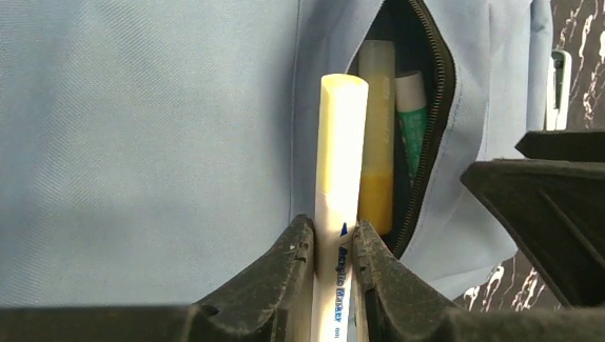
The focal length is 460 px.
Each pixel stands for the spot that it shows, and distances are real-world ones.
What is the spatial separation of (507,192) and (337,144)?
108 millimetres

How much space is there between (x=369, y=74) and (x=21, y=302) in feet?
0.642

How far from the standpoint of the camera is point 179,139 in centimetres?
21.4

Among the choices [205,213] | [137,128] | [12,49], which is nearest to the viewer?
[12,49]

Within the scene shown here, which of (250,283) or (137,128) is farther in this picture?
(137,128)

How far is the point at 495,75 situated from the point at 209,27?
233 millimetres

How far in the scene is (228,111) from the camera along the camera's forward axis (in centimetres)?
22.5

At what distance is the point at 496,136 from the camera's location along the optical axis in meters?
0.354

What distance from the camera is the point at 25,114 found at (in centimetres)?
17.6

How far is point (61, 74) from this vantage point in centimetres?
18.1

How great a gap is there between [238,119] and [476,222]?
17.2 cm

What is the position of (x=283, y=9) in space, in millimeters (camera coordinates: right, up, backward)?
(-9, 81, -230)

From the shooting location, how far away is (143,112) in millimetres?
203

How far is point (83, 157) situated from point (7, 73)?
0.041 meters

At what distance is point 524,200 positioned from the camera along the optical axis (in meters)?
0.184

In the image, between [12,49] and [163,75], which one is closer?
[12,49]

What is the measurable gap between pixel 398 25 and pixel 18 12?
0.180m

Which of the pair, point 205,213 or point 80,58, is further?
point 205,213

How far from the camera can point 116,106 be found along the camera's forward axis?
196mm

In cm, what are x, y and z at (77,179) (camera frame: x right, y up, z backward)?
(-9.1, -0.3, -19.2)

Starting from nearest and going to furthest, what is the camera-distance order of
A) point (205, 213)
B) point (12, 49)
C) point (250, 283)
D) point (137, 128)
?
point (250, 283), point (12, 49), point (137, 128), point (205, 213)

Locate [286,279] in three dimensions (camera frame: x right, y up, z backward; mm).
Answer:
(-3, -22, -93)

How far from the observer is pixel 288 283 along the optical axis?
0.090 m
